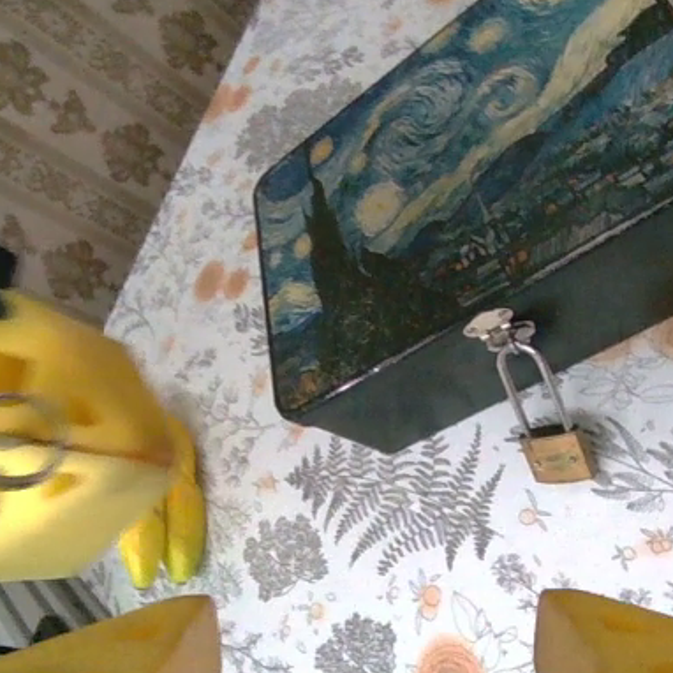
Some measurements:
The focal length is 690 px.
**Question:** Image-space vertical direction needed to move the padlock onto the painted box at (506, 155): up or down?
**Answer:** up

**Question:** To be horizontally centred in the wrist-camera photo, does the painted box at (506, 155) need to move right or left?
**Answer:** left

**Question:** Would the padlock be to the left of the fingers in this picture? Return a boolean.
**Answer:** False

